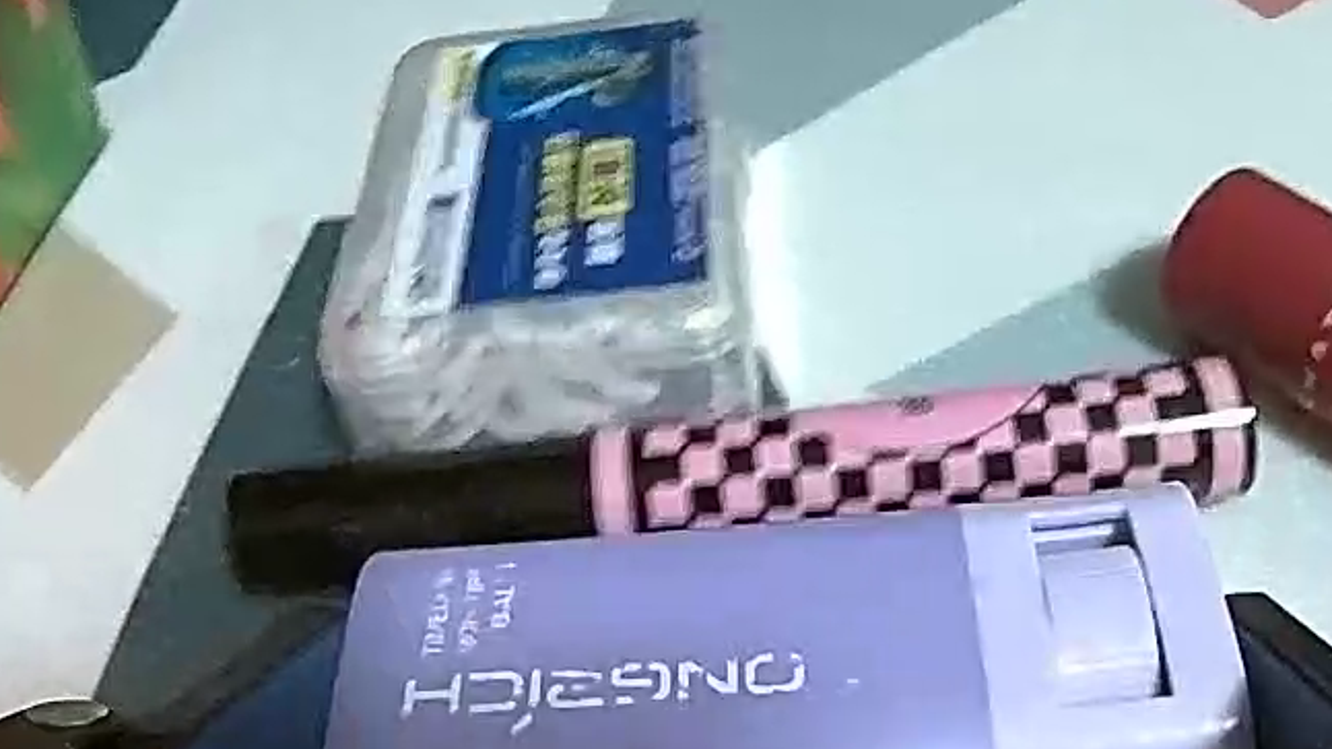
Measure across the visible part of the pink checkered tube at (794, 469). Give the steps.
True size ≈ 12.6 cm
Edges: (234, 525), (1256, 424)
Size in pixels = √((1256 − 234)² + (525 − 424)²) = 1027 px
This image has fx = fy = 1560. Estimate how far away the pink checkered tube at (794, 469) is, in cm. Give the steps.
Distance = focal length × true size ÷ size in pixels = 1560 × 12.6 ÷ 1027 = 19.1 cm
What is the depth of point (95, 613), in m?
0.189
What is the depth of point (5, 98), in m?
0.242
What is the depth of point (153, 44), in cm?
31.9
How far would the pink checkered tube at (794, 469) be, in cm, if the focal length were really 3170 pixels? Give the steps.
Distance = focal length × true size ÷ size in pixels = 3170 × 12.6 ÷ 1027 = 38.9 cm
